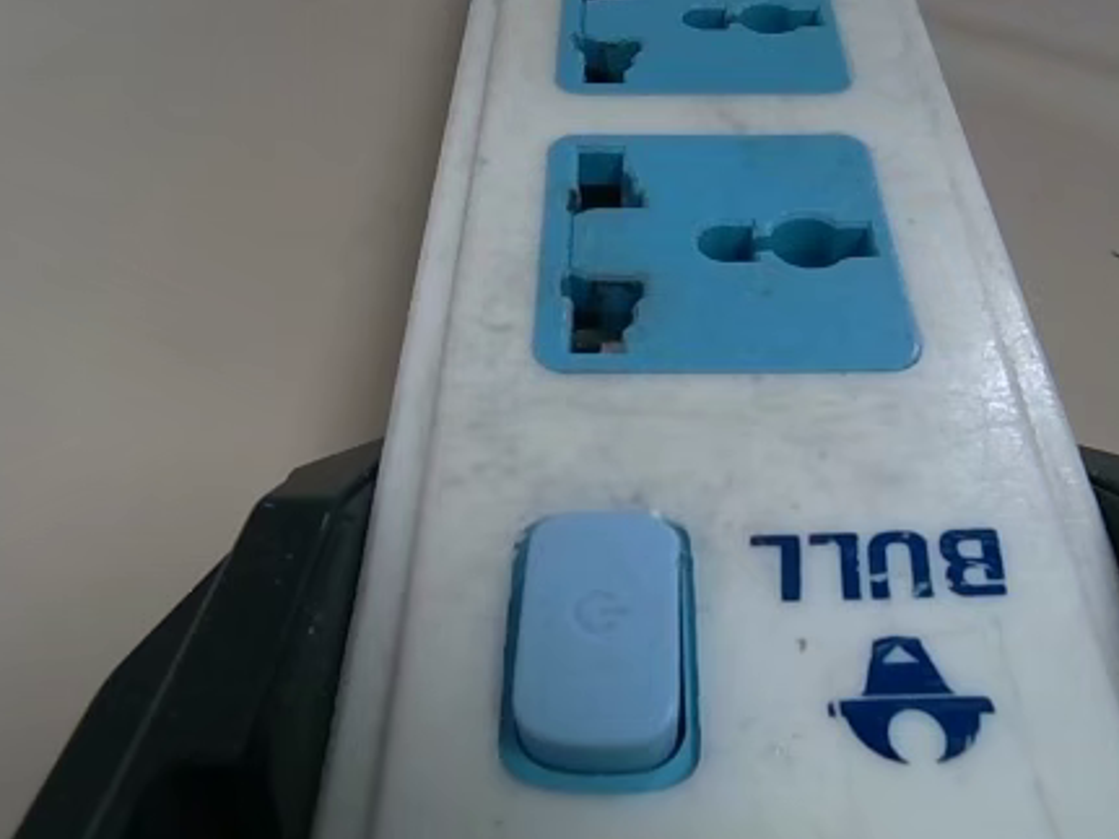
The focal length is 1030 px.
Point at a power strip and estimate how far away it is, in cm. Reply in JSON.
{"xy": [749, 668], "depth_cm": 6.8}
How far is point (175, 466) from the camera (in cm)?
11.7
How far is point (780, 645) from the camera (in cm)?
6.9
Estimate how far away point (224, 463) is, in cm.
11.7
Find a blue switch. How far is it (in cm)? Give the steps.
Position in the image: (598, 655)
Edges: (599, 513), (599, 790)
Apparent size = 790 - 513 = 277 px
Physical size ≈ 1.8 cm
Depth = focal length × physical size / apparent size = 1030 × 1.8 / 277 = 6.7 cm
